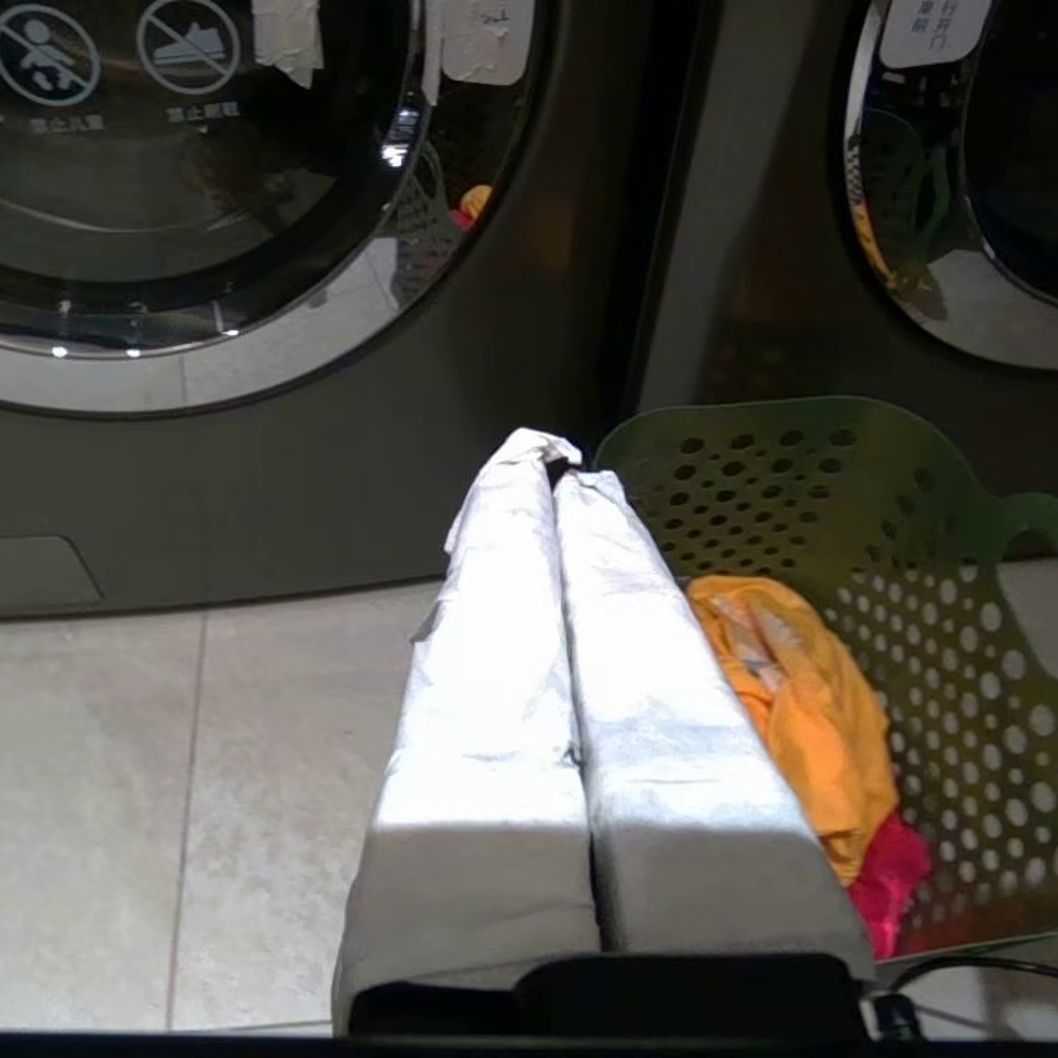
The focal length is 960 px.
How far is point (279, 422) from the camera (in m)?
0.737
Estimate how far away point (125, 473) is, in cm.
76.0
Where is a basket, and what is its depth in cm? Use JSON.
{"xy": [817, 494], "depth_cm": 75.8}
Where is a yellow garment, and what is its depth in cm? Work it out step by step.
Position in the image: (791, 670)
Edges: (741, 578), (878, 826)
Span in the image = sqrt((878 - 741)**2 + (826 - 578)**2) = 283 px
Real span ~ 23.2 cm
Depth = focal length * real span / span in the image = 960 * 23.2 / 283 = 78.7 cm
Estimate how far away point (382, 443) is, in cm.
77.6
